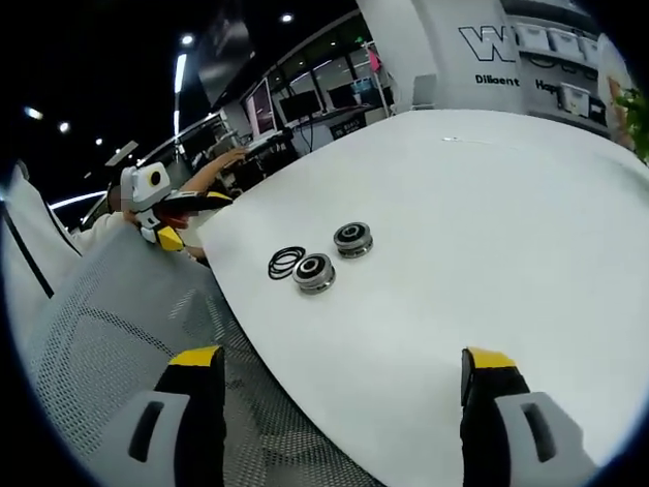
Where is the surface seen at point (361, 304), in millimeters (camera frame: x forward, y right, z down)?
(184, 32, 53)

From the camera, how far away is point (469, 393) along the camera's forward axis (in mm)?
60

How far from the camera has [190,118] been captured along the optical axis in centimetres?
387.7

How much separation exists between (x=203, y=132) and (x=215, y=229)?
360.7 centimetres

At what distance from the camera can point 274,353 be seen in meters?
0.174

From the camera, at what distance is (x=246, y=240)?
1.220 ft

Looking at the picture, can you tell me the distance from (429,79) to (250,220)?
2396mm

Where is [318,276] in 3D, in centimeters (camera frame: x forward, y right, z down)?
(20.6, -0.5, 3.1)

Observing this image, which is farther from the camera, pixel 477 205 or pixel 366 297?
pixel 477 205

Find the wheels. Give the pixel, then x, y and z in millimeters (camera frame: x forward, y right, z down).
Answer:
(314,272), at (210, -10, 28)

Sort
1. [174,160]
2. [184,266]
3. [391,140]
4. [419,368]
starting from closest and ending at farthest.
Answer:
[419,368]
[184,266]
[391,140]
[174,160]

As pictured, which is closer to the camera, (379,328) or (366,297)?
(379,328)

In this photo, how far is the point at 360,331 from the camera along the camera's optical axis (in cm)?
16.4

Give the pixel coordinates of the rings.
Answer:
(286, 262)

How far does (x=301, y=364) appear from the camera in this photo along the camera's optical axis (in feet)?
0.515

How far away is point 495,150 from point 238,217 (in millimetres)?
597

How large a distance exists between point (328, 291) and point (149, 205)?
1.022 ft

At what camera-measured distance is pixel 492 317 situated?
4.80 inches

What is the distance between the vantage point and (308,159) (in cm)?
68.3
